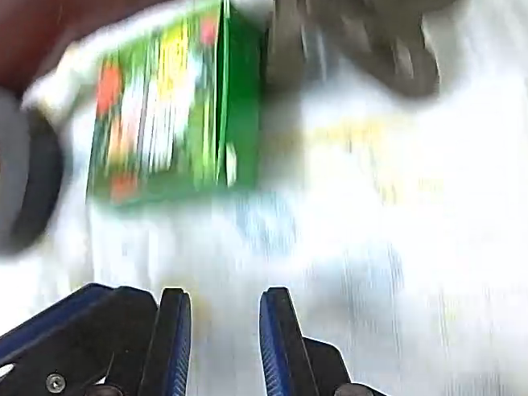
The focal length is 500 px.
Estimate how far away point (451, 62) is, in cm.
13.6
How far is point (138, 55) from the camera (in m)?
0.150
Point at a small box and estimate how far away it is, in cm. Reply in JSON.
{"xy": [177, 99], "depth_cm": 13.8}
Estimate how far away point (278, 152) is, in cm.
15.4
